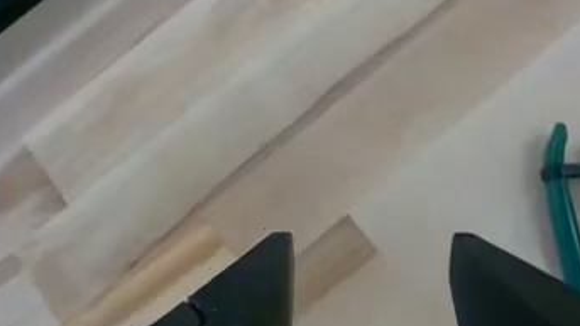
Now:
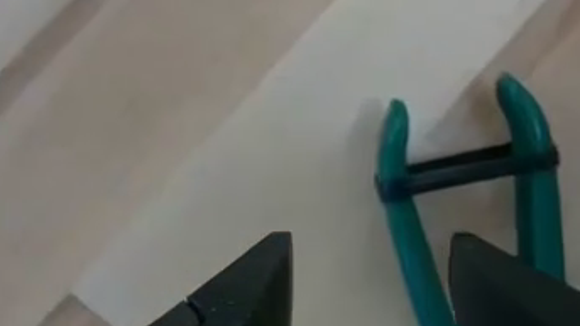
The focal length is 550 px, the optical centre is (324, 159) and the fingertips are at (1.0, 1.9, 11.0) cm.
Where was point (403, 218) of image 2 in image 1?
[557, 192]
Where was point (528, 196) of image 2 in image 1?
out of view
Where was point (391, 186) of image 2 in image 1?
[551, 170]
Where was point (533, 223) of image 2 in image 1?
out of view
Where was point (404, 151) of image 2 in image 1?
[563, 151]
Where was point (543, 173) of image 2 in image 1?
out of view
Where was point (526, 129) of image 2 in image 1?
out of view
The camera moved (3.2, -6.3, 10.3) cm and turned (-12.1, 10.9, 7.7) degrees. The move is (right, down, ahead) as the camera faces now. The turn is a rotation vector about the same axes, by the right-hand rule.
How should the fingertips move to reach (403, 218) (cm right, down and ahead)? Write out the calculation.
In image 1: (557, 192)
Lens distortion: small
With the camera's turn undone = (557, 192) rotated by (12.1, -10.9, -7.7) degrees = (438, 53)
Disparity in y = 53 − 218 = -165 px
Pixels from centre = 53 − 159 = -106 px
Depth = (focal length × move down − pixels from centre × move ahead) / disparity = (550 × (-6.3) − (-106) × 10.3) / (-165) = (-3465 − (-1091.8)) / (-165) = -2373.2 / (-165) = 14.4 cm
Right of the camera = (x − centre x) × depth / focal length = (403 − 324) × 14.4 / 550 = 2.1 cm
Down from the camera = (y − centre y) × depth / focal length = (218 − 159) × 14.4 / 550 = 1.5 cm
From the fingertips = (right, down, depth) − fingertips = (2.1, 1.5, 14.4) − (1.0, 1.9, 11.0) = (1.1, -0.4, 3.4) cm
Would the fingertips close on that exact spot? no
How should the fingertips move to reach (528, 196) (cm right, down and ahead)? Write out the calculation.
In image 1: out of view, so can't triangulate
Estimated depth ≈ 15.2 cm
Right of the camera = (x − centre x) × depth / focal length = (528 − 324) × 15.2 / 550 = 5.6 cm
Down from the camera = (y − centre y) × depth / focal length = (196 − 159) × 15.2 / 550 = 1.0 cm
From the fingertips = (right, down, depth) − fingertips = (5.6, 1.0, 15.2) − (1.0, 1.9, 11.0) = (4.6, -0.9, 4.2) cm
Would the fingertips close on that exact spot? no
